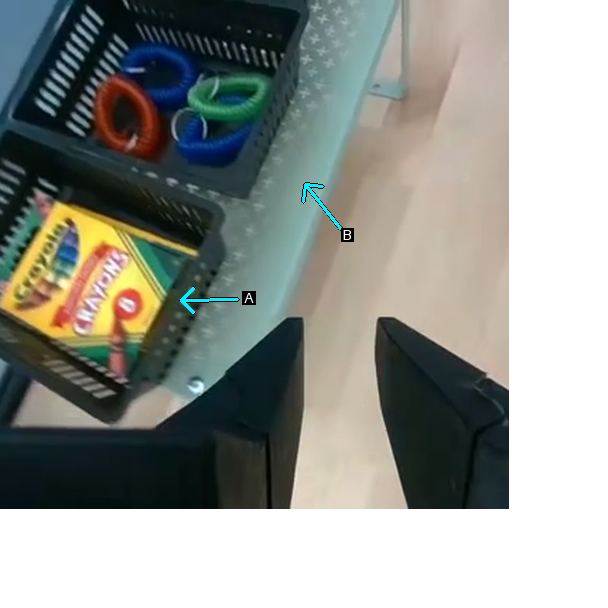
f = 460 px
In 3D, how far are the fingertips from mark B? 17.6 cm in a straight line.
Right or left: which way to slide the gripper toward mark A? Hmm, left.
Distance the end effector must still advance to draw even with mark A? Around 11.2 cm to go.
